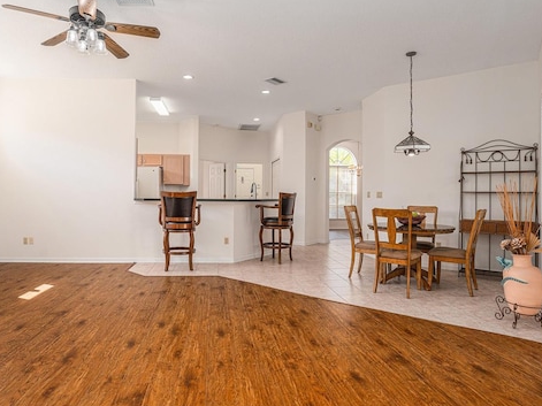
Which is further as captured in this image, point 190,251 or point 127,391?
point 190,251

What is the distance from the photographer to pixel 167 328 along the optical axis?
273cm

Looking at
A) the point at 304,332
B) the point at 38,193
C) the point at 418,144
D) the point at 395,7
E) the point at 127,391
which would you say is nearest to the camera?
the point at 127,391

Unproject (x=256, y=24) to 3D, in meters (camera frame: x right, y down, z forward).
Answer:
(-0.16, -1.87, 3.50)

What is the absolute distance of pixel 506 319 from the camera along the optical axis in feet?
10.4

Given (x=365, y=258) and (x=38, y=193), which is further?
(x=365, y=258)

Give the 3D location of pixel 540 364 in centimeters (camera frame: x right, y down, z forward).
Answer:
(171, 103, 234)

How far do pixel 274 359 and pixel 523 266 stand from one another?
2.23 m

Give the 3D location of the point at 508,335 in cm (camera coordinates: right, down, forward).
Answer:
(183, 102, 281)

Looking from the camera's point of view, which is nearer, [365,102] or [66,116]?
[66,116]

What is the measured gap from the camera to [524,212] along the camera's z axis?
483cm

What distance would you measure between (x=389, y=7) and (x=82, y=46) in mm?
2844

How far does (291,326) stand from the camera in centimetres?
287

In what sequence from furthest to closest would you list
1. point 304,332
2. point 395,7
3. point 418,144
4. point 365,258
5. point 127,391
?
1. point 365,258
2. point 418,144
3. point 395,7
4. point 304,332
5. point 127,391

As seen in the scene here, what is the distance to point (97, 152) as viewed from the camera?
5.14 m

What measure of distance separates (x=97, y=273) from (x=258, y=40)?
3.70 m

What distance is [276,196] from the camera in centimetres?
852

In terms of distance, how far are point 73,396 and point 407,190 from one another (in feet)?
16.7

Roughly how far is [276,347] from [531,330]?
209 cm

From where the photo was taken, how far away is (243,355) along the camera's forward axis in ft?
7.53

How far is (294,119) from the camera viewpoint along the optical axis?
7459mm

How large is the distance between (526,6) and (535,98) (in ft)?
6.00

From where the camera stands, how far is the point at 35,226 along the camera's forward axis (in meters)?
5.04
